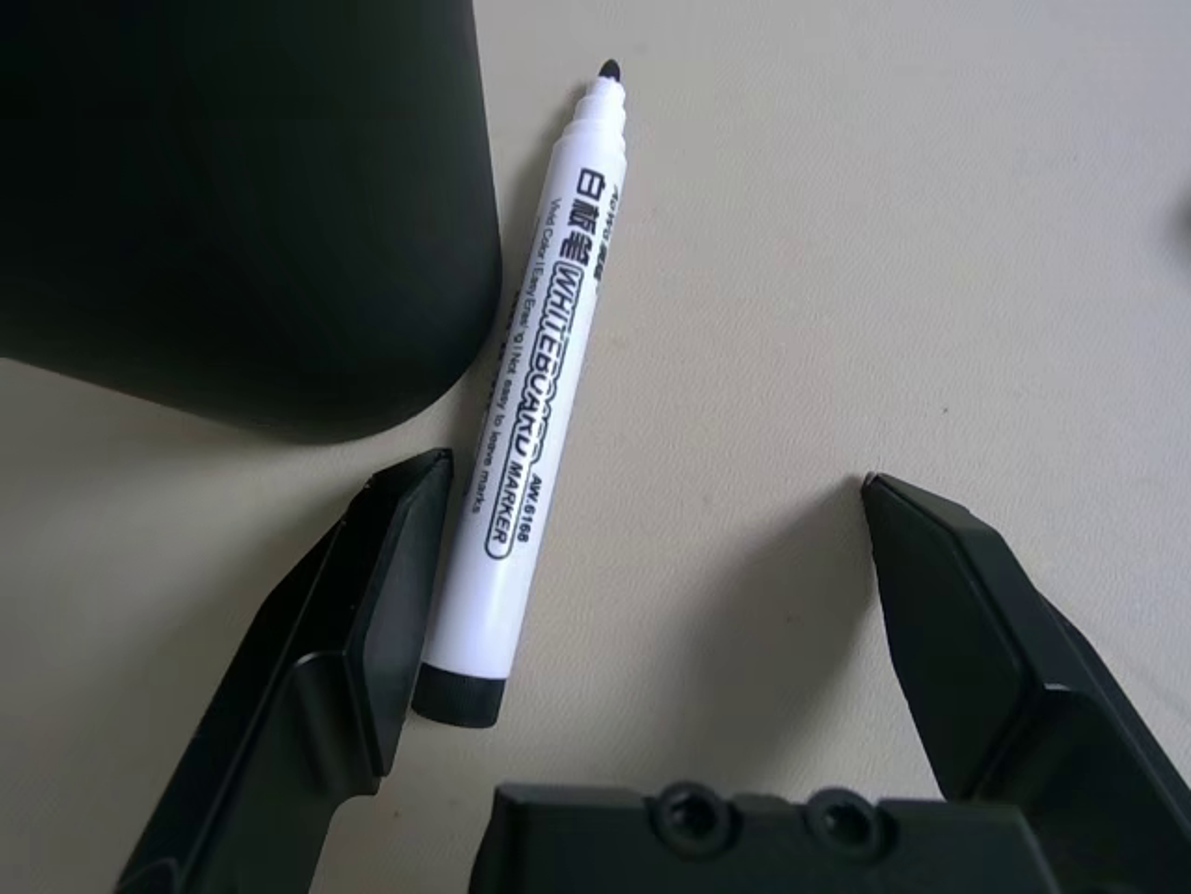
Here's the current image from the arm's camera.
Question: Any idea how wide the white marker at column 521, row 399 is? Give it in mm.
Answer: 14 millimeters

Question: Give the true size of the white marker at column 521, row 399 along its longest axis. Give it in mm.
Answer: 125 millimeters

